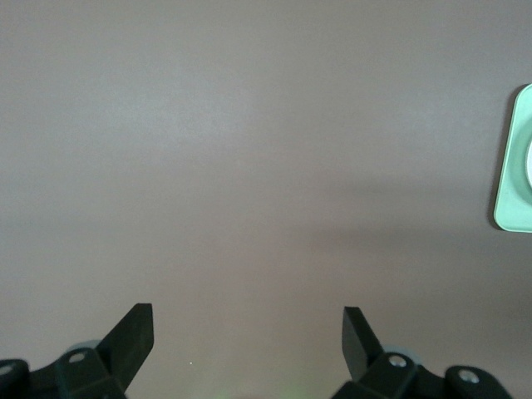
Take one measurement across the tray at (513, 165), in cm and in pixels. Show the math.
True span: about 22.5 cm
Opposite edges: (512, 108), (512, 231)
Span in the image = 231 - 108 = 123 px
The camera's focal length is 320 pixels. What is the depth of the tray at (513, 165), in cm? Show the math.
Depth = focal length * true span / span in the image = 320 * 22.5 / 123 = 58.5 cm
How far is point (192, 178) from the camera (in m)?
0.611
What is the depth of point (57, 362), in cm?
10.6
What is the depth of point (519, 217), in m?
0.597
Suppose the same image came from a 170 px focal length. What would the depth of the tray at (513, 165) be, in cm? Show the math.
Depth = focal length * true span / span in the image = 170 * 22.5 / 123 = 31.1 cm
